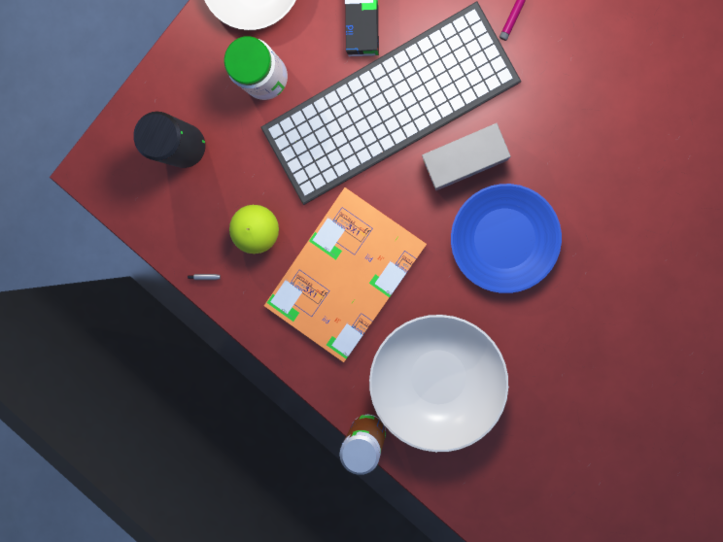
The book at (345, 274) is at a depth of 1161 millimetres.
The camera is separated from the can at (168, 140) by 1067 millimetres.
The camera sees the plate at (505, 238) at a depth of 1145 millimetres.
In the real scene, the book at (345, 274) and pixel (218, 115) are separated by 305 millimetres, point to point.
